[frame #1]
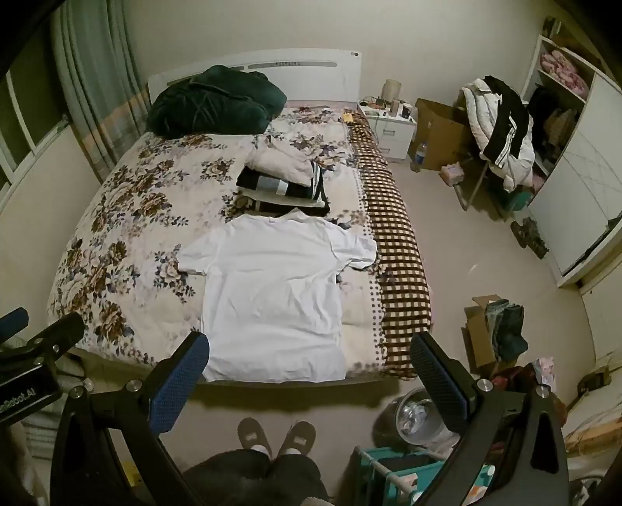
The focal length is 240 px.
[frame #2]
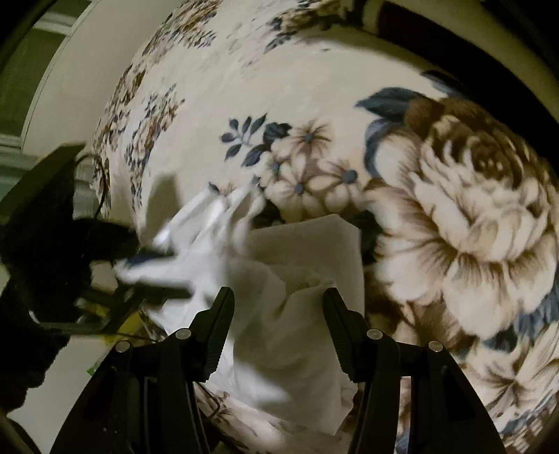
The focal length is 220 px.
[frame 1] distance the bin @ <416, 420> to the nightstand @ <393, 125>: 239.6 centimeters
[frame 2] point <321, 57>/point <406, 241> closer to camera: point <406, 241>
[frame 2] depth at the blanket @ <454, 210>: 12.4 centimeters
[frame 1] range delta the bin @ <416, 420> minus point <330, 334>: 19.3 centimeters
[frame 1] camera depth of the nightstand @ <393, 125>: 191.9 centimeters
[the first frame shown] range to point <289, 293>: 86.5 centimeters
